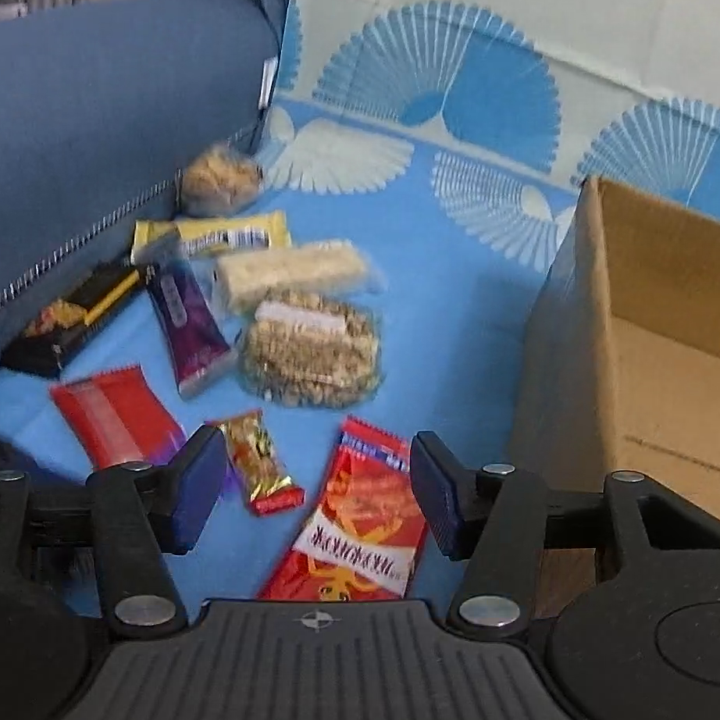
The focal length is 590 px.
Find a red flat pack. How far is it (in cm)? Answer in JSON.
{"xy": [114, 425], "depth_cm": 28.2}
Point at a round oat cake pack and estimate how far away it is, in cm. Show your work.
Position in the image: (313, 355)
Opposite edges: (240, 345), (380, 353)
Apparent span = √((380 − 240)² + (353 − 345)²) = 140 px
True span ≈ 8.4 cm
Depth = focal length × true span / apparent span = 590 × 8.4 / 140 = 35.4 cm
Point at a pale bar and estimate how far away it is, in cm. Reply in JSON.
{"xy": [294, 269], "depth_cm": 40.5}
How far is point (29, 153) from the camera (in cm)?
30.0
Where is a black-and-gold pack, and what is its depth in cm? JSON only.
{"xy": [75, 320], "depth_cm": 34.0}
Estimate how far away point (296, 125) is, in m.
0.657
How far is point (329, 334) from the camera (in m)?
0.355
